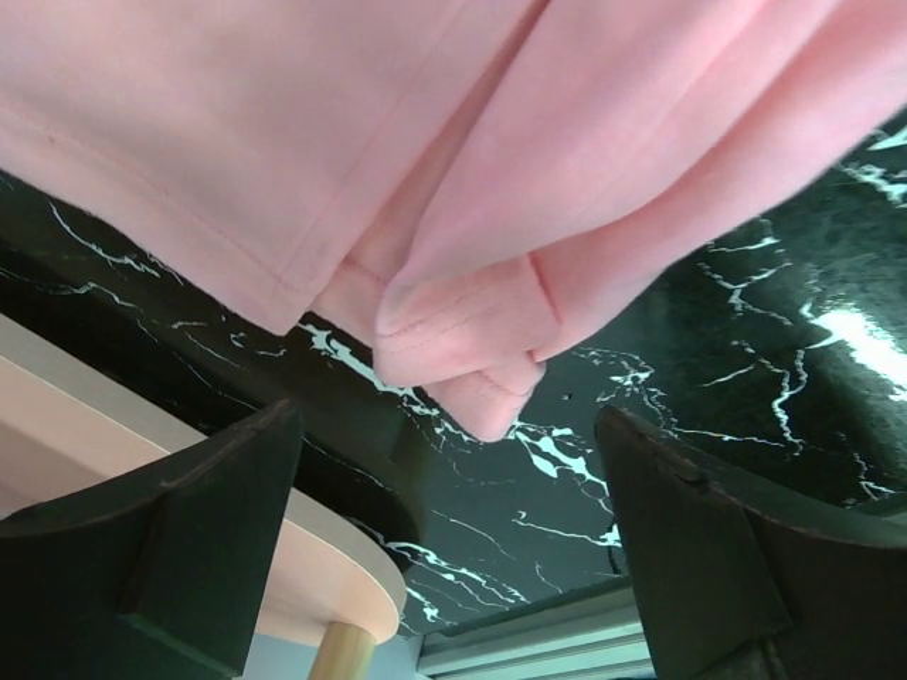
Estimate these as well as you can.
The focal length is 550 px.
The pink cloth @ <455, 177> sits 0.062 m from the gripper's fingertips.
